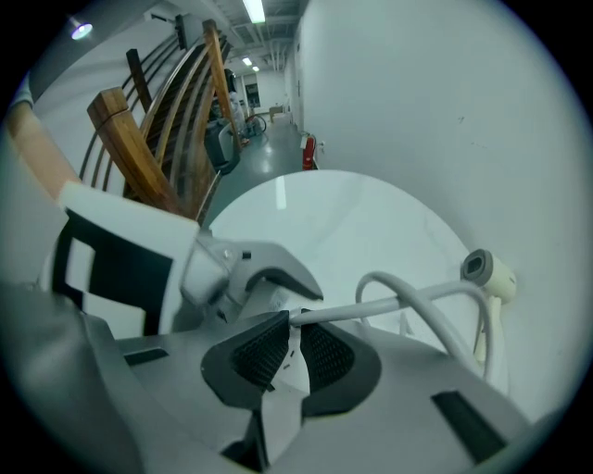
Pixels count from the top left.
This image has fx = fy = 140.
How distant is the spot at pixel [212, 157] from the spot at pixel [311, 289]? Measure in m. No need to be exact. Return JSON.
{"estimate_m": 2.01}

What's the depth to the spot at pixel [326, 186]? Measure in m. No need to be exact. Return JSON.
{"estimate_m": 0.31}

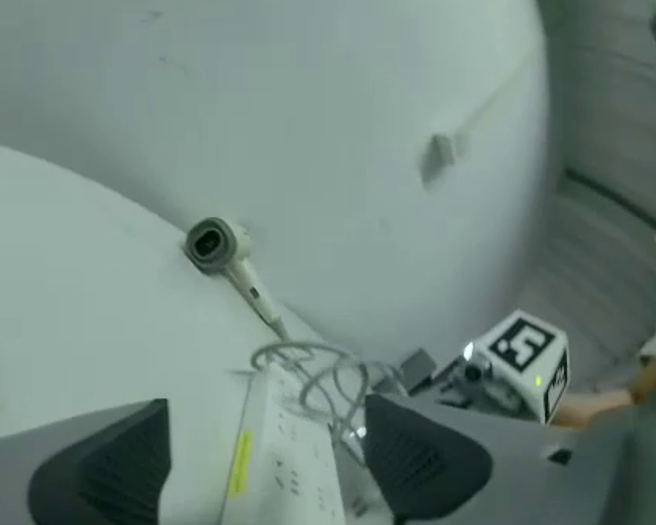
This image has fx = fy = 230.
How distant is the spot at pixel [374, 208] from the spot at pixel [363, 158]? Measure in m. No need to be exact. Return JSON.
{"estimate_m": 0.12}

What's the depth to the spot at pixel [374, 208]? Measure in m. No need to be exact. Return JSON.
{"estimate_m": 0.55}

